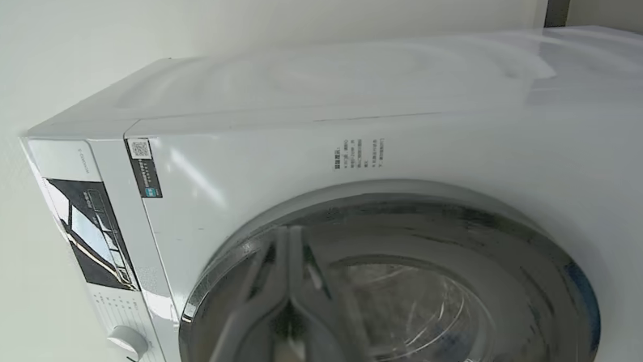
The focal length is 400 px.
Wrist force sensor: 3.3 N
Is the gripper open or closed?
Closed
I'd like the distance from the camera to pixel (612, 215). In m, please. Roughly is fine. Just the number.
0.43
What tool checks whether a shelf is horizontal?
A spirit level
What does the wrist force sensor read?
The wrist force sensor reads 3.3 N.
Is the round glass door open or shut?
Shut
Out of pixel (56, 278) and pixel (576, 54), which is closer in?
pixel (576, 54)
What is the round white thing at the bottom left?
A control knob
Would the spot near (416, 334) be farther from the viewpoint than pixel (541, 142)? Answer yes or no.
Yes
